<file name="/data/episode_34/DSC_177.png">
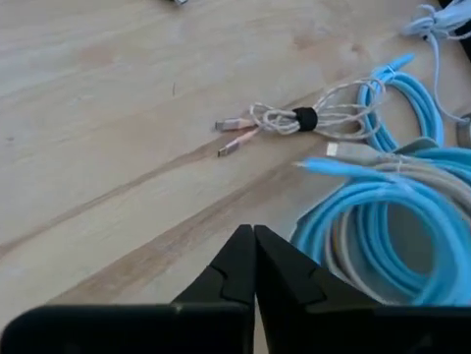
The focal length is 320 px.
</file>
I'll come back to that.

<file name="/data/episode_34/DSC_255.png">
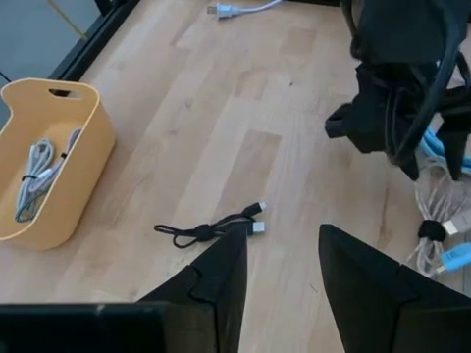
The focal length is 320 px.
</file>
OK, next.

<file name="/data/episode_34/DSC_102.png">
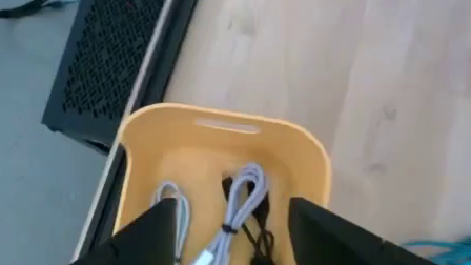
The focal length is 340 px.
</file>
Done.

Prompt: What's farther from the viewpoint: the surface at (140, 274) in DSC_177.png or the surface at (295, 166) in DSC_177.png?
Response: the surface at (295, 166) in DSC_177.png

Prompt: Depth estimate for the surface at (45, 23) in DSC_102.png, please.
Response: approximately 124.5 centimetres

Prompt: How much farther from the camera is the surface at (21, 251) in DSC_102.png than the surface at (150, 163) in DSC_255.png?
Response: 59.9 centimetres

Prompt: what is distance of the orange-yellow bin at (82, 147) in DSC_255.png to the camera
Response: approximately 37.1 centimetres

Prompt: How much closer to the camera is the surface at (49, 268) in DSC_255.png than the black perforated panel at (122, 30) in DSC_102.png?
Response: 25.2 centimetres

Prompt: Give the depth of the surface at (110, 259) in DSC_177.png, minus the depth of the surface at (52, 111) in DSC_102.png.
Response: -36.4 centimetres

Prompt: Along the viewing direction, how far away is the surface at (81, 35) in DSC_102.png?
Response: approximately 62.3 centimetres

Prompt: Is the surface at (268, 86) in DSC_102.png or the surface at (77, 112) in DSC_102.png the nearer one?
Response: the surface at (268, 86) in DSC_102.png

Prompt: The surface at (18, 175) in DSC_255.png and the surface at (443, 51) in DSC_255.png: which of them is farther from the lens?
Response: the surface at (18, 175) in DSC_255.png

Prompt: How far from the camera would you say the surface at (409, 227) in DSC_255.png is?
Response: approximately 34.1 centimetres

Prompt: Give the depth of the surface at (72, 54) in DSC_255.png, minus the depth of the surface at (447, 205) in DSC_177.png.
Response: 29.7 centimetres

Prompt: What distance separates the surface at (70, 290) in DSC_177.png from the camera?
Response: approximately 20.9 centimetres

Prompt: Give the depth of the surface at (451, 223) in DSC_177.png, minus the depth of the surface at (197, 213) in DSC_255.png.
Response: -15.3 centimetres

